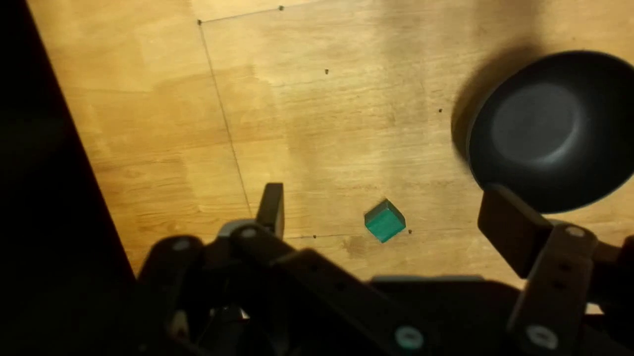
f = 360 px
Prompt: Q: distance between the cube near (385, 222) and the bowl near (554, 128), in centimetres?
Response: 25.0 cm.

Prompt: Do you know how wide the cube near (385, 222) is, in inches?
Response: 2.1 in.

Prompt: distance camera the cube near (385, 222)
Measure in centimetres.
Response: 54.5 cm.

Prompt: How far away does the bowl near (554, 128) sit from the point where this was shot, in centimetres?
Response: 45.7 cm.

